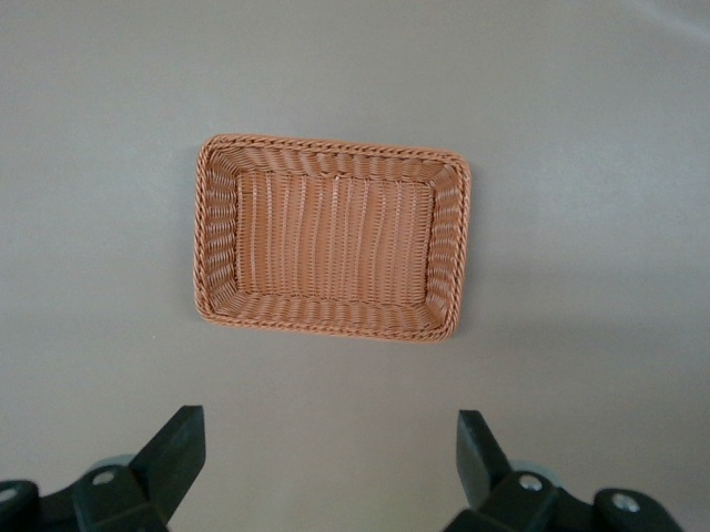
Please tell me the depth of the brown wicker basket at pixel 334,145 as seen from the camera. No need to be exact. 538 mm
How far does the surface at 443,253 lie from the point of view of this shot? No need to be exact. 574 mm
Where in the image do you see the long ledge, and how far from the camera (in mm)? I can't answer that: there isn't a long ledge in the photo.
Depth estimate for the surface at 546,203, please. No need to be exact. 594 mm
